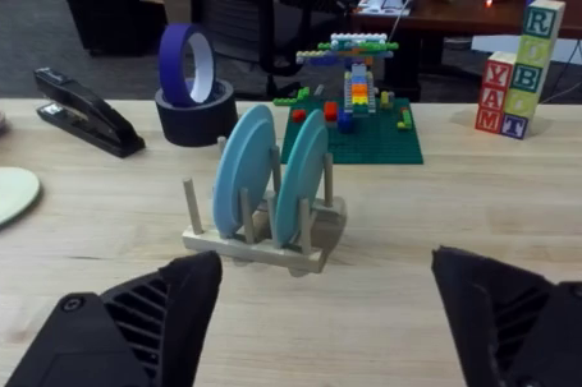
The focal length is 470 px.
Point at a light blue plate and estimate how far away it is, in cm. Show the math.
Position in the image: (246, 170)
Endpoints: (224, 234), (264, 106)
Apparent size = sqrt((264 - 224)^2 + (234 - 106)^2) = 134 px
Physical size ≈ 10.9 cm
Depth = focal length * physical size / apparent size = 470 * 10.9 / 134 = 38.2 cm
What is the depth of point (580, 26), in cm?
123.7
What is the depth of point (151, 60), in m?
3.180
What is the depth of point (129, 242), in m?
0.428
